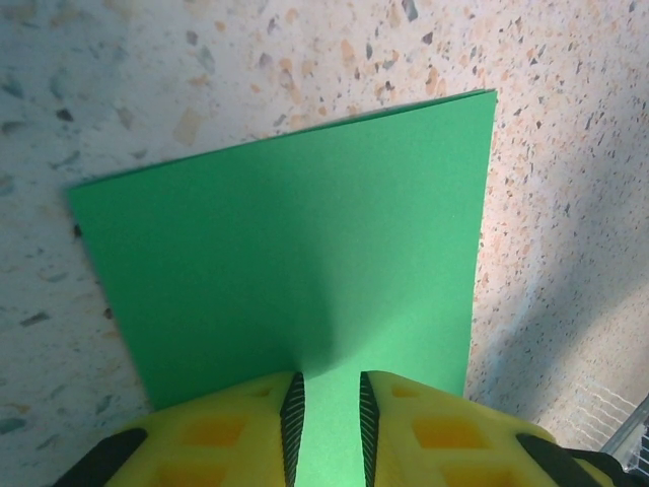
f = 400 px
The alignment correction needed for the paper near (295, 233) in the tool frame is 0.7 cm to the left and 3.9 cm up.
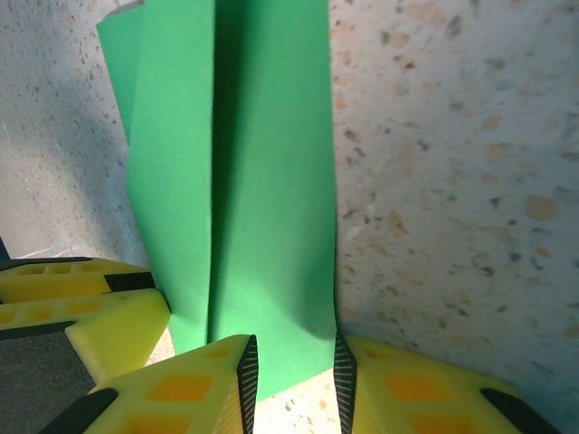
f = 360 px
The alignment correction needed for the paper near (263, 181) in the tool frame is 0.8 cm to the left and 4.1 cm up.
